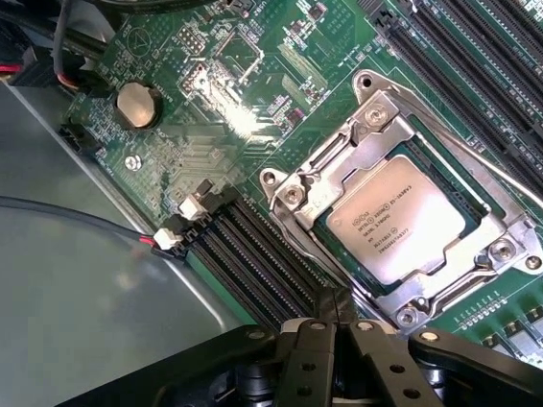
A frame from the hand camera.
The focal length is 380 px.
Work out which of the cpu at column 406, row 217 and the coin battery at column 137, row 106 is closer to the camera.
the cpu
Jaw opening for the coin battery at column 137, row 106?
about 2.3 cm
